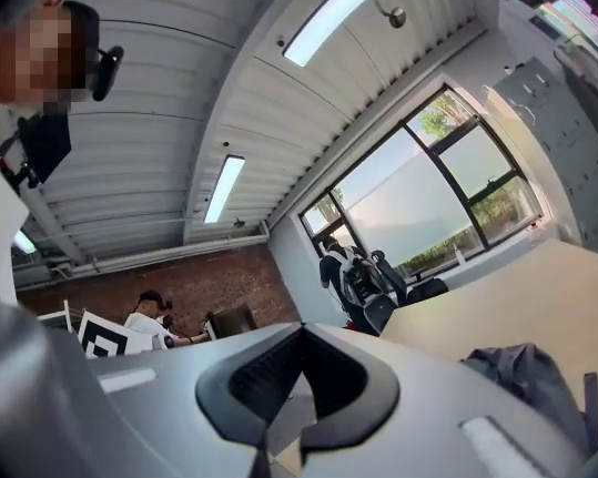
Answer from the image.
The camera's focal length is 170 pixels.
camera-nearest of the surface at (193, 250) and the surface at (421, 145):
The surface at (421, 145)
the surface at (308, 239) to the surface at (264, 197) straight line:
1.2 m
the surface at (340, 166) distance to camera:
2.5 m
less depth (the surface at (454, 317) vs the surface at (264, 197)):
The surface at (454, 317)
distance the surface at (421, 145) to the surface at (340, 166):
1.2 m
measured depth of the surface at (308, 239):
3.4 m
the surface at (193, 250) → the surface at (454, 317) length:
3.3 m
